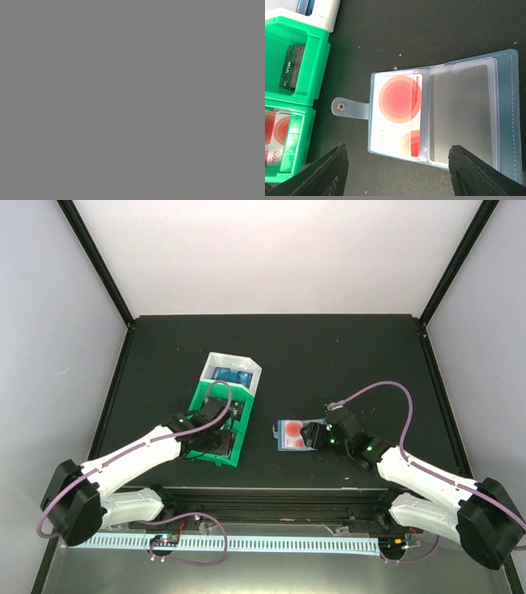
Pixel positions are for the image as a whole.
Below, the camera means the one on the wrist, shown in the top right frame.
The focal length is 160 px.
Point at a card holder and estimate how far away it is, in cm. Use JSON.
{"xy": [460, 110], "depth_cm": 14.4}
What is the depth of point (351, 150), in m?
0.227
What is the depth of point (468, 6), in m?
0.162
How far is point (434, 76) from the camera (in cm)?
16.1
